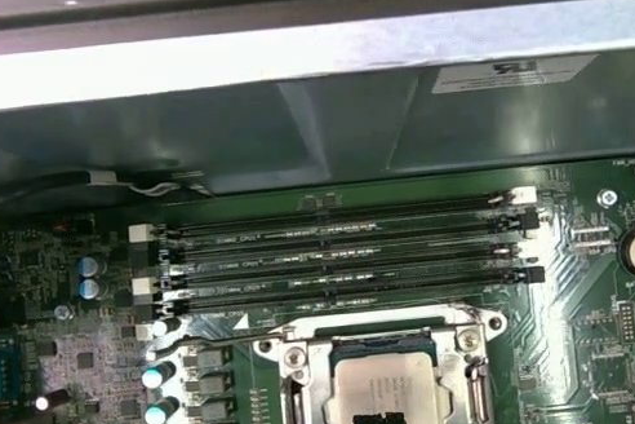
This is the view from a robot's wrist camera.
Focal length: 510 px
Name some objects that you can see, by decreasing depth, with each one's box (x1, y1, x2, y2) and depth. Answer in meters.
cylindrical capacitor: [53, 304, 75, 321], 0.208 m
cylindrical capacitor: [76, 256, 107, 278], 0.202 m
cylindrical capacitor: [79, 278, 108, 300], 0.202 m
cylindrical capacitor: [152, 317, 182, 337], 0.201 m
cylindrical capacitor: [142, 361, 176, 389], 0.201 m
cylindrical capacitor: [35, 389, 71, 412], 0.198 m

